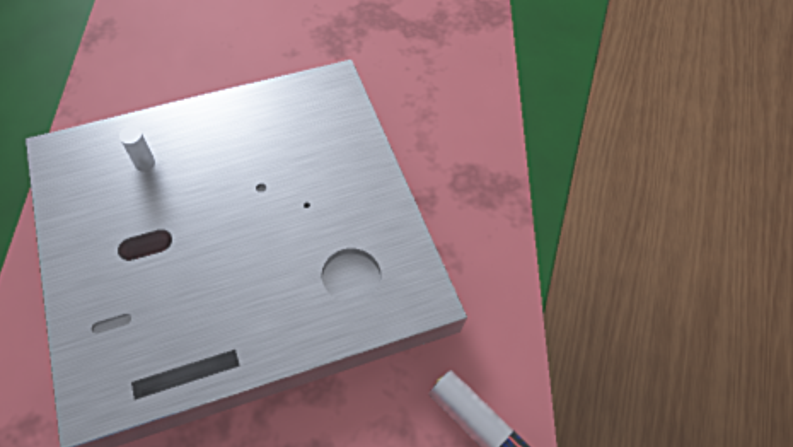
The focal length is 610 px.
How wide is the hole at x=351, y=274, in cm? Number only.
3.4
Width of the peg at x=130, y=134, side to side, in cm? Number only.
1.3
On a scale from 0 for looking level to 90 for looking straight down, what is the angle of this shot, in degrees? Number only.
60
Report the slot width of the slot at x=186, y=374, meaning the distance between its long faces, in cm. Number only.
1.0
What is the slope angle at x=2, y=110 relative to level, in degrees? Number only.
0
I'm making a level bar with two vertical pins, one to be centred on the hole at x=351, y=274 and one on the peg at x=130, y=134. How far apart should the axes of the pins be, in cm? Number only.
14.8
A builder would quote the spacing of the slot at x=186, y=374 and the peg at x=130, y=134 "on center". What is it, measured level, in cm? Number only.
13.9
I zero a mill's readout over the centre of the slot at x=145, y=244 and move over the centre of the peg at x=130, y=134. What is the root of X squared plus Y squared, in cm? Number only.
5.8
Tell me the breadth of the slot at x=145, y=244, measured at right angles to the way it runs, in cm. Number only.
1.5
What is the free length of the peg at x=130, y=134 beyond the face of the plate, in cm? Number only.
2.9
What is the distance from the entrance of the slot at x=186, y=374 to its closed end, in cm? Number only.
1.8
